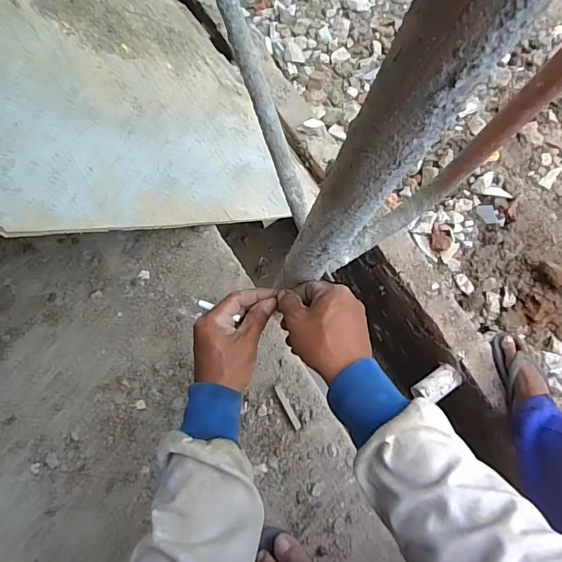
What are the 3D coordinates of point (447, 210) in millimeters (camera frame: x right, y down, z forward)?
(445, -193, 1169)

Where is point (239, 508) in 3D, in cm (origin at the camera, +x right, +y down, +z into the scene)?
(-3.8, 20.4, 39.6)

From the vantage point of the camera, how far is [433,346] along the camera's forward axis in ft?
3.658

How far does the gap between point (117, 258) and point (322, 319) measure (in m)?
0.388

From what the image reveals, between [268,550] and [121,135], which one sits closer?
[268,550]

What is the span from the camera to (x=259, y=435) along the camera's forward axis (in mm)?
594

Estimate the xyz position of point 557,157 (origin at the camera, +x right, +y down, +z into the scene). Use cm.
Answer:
(78.2, -35.5, 123.7)

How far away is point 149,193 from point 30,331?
0.269m

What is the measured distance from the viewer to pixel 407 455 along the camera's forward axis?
339 millimetres

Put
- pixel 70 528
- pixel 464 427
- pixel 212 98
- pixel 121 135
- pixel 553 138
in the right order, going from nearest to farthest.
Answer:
pixel 70 528
pixel 121 135
pixel 212 98
pixel 464 427
pixel 553 138

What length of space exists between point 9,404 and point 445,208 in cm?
107.2

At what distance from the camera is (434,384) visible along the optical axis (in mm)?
1063

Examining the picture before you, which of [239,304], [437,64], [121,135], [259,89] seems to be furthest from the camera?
[121,135]

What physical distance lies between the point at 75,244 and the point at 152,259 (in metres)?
0.125

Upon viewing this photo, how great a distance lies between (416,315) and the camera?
3.670ft

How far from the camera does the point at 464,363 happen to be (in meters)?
1.055

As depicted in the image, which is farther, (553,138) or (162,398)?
(553,138)

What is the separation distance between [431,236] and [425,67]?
41.01 inches

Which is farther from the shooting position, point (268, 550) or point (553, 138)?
point (553, 138)

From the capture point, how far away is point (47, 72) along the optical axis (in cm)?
56.4

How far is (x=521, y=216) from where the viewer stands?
1150 millimetres

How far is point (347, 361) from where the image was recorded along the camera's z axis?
1.262 feet

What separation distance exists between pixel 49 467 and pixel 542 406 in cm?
92.5
